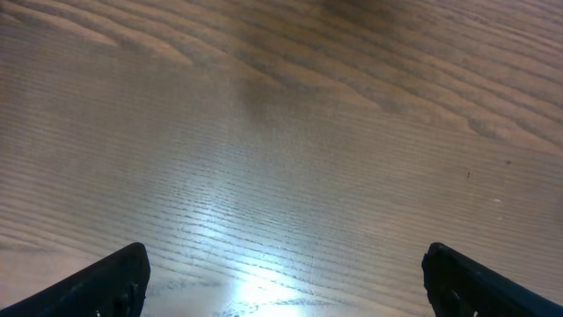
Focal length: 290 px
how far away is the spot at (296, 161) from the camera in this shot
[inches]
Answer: Approximately 9.7 inches
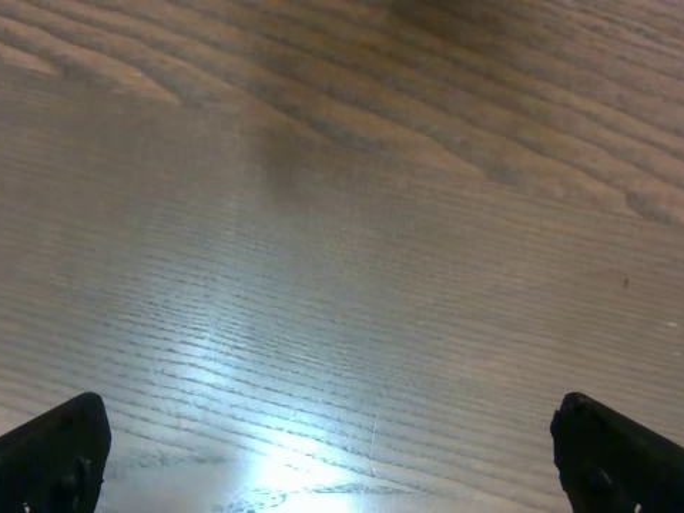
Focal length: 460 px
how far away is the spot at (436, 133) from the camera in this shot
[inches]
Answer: Approximately 9.5 inches
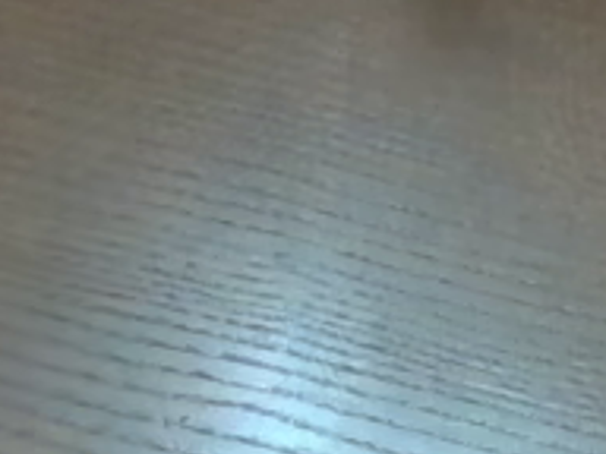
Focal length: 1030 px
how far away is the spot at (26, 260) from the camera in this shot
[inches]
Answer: Approximately 10.5 inches
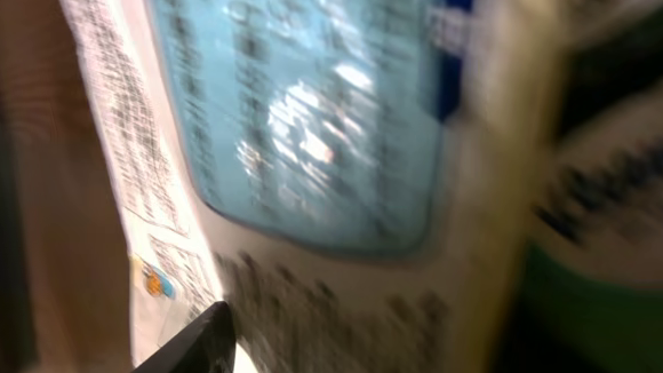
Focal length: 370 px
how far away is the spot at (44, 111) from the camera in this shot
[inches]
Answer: Approximately 12.8 inches
